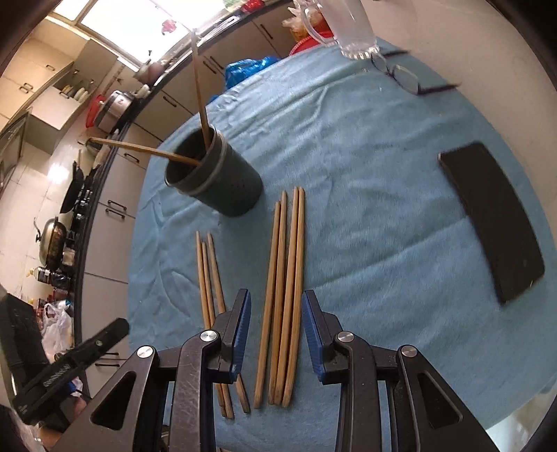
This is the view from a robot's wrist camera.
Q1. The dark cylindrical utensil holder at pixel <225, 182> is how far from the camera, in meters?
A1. 0.22 meters

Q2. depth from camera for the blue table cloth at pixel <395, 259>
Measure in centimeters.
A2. 17 centimeters

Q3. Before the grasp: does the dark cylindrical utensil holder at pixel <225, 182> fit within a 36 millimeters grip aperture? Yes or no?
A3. No

